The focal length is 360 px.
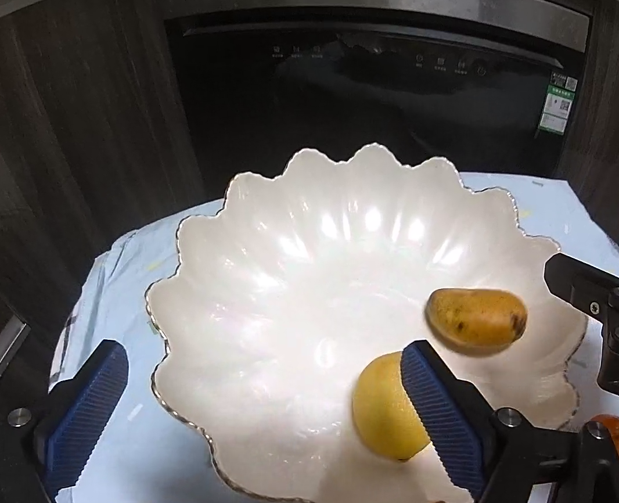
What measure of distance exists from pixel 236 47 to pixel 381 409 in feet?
1.53

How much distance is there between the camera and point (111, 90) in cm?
40.6

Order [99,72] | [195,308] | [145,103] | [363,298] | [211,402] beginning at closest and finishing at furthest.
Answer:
1. [211,402]
2. [195,308]
3. [363,298]
4. [99,72]
5. [145,103]

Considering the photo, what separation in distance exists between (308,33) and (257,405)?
1.382 ft

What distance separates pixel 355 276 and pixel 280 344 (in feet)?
0.28

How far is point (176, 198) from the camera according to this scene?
0.63 meters

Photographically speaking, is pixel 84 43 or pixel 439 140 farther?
pixel 439 140

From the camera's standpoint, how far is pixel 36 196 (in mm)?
326

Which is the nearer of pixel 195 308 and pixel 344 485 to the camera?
pixel 344 485

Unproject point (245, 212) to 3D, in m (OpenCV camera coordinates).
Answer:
(-0.049, -0.030, 0.272)

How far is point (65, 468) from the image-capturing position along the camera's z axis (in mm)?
56

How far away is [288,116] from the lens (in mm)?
498

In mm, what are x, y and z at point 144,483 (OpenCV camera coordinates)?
(-99, 149, 173)

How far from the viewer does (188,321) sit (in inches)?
8.43

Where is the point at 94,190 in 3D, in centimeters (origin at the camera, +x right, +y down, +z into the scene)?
(-29.3, -8.5, 42.3)

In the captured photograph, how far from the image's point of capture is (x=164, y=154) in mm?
564

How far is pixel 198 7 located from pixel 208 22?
0.03 meters

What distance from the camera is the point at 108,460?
17.9 centimetres

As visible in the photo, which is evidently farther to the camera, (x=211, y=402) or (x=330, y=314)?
(x=330, y=314)

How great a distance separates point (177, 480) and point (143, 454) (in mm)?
30

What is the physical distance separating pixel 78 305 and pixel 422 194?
31.8 cm

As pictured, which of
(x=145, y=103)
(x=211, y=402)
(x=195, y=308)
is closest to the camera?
(x=211, y=402)

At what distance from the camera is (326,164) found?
0.30m
